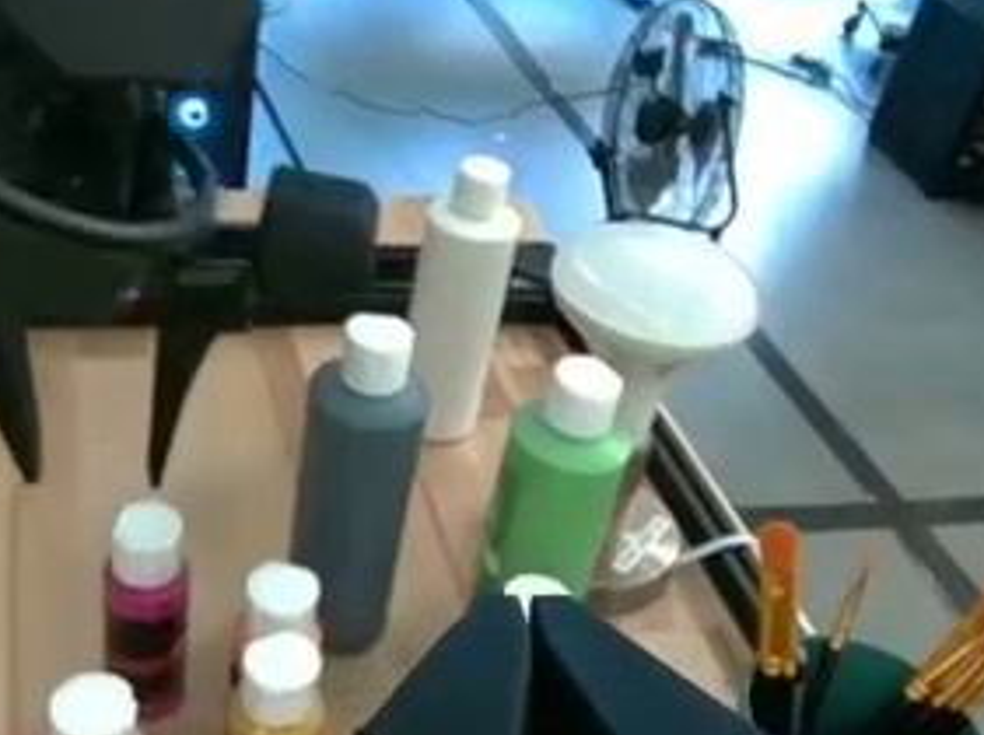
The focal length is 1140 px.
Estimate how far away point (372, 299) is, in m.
0.749
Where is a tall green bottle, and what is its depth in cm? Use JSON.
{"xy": [555, 509], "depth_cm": 45.5}
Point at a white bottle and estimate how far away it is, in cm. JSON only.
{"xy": [467, 253], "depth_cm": 58.5}
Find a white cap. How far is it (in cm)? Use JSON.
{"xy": [92, 701], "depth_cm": 36.2}
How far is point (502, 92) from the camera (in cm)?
338.8
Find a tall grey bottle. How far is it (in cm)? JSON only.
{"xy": [365, 397], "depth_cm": 44.8}
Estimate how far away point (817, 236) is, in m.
2.996
